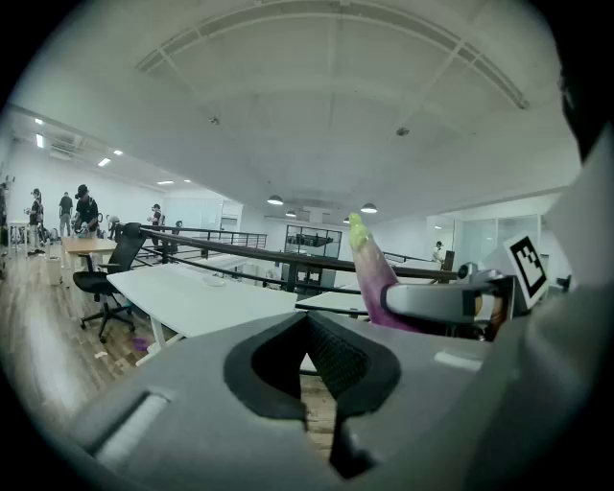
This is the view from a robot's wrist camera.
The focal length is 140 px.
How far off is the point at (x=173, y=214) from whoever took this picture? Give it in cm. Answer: 500.7 cm
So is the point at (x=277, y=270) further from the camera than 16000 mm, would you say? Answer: No
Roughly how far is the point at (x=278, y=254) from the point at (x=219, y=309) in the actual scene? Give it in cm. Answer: 57.2 cm
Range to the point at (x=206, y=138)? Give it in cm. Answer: 246.8 cm
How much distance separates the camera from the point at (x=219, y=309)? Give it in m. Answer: 0.628 m
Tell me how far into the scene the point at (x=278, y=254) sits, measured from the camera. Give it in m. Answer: 1.092 m
